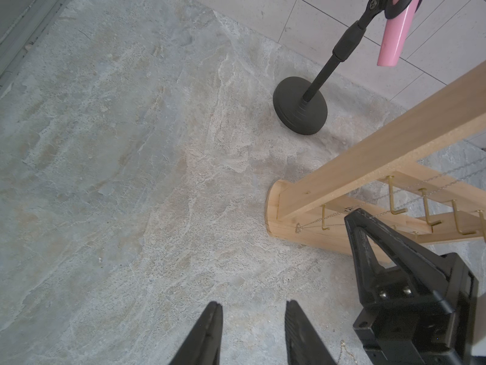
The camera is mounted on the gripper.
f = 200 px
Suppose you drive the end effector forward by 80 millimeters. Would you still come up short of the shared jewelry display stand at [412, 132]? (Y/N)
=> Y.
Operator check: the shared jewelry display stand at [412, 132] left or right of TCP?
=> Going by the photo, right.
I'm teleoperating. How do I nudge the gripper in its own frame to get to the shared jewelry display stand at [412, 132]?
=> Move 128 millimeters right, 54 millimeters up and 105 millimeters forward.
